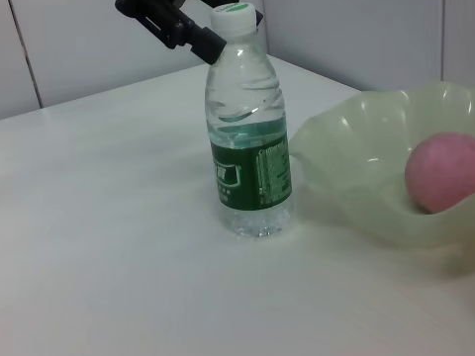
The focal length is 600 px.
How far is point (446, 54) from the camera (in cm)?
58.0
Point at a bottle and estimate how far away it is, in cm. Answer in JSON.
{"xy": [245, 112], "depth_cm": 43.1}
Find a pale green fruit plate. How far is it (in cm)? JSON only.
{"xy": [353, 149], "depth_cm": 54.0}
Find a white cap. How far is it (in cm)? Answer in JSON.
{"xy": [235, 19], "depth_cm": 41.0}
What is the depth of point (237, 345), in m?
0.378
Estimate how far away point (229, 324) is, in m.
0.396
